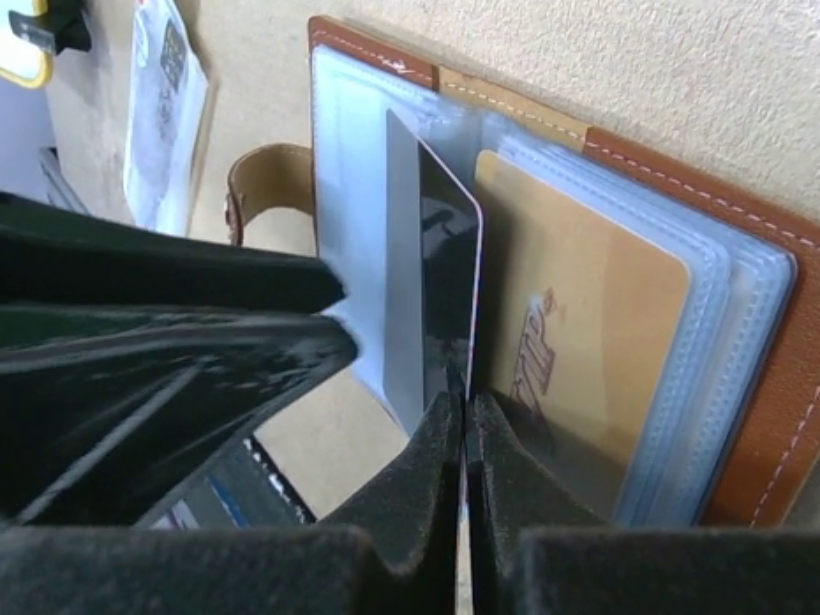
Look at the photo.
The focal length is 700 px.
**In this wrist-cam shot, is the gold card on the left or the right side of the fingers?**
right

